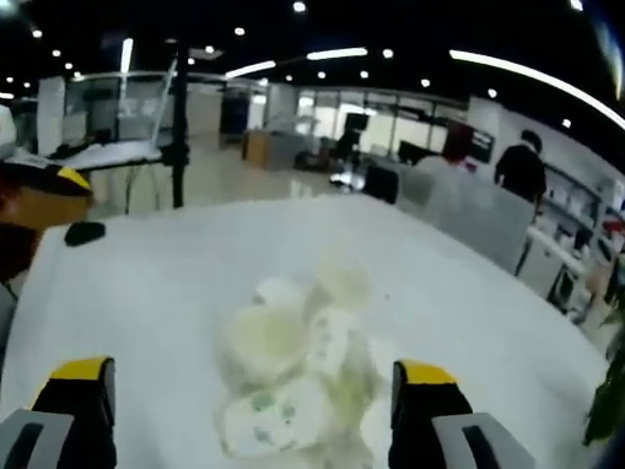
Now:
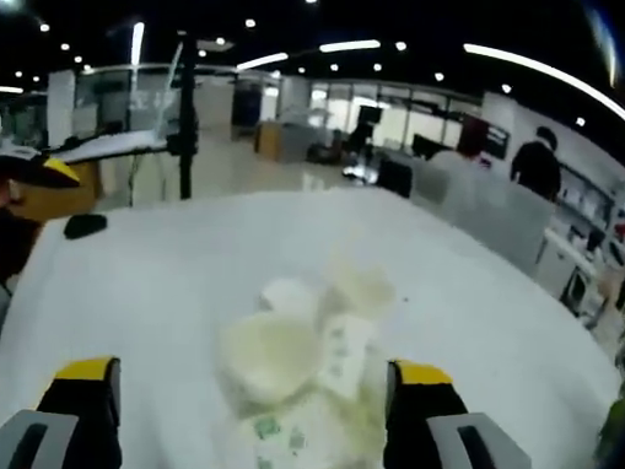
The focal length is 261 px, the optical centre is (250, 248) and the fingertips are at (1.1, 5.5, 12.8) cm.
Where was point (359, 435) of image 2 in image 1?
[345, 410]
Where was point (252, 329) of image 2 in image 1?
[248, 319]
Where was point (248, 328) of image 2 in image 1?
[245, 318]
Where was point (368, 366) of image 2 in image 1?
[350, 350]
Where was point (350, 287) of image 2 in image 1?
[334, 284]
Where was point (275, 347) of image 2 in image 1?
[269, 334]
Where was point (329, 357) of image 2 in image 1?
[316, 344]
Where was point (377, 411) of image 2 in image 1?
[359, 388]
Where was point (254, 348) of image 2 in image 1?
[251, 334]
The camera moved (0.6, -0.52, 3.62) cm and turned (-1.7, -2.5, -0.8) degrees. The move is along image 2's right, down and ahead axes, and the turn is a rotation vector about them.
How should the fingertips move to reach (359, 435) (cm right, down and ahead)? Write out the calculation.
Same point in image 1: (345, 410)
Lens distortion: too large to triangulate
Estimated depth ≈ 14.1 cm
Right of the camera ≈ 7.9 cm
Down from the camera ≈ 13.5 cm
Offset = (right, down, depth) - fingertips = (7.9, 13.5, 14.1) - (1.1, 5.5, 12.8) = (6.8, 8.0, 1.3) cm
Is that point where the fingertips would close? no
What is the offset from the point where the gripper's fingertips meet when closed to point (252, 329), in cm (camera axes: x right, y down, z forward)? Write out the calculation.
Same point in image 1: (248, 319)
Lens distortion: small
Corrected for the turn = (248, 319) rotated by (1.7, 2.5, 0.8) degrees = (258, 311)
Disparity in y = 311 - 329 = -18 px
Pixels from centre = 311 - 248 = 63 px
Depth = (focal length · move down - pixels from centre · move ahead) / disparity = (261 · (-0.52) - 63 · 3.62) / (-18) = (-135.72 - 228.06) / (-18) = -363.78 / (-18) = 20.2 cm
Right of the camera ≈ 0.2 cm
Down from the camera ≈ 6.5 cm
Offset = (right, down, depth) - fingertips = (0.2, 6.5, 20.2) - (1.1, 5.5, 12.8) = (-0.9, 1.0, 7.4) cm
Is that point where the fingertips would close? no
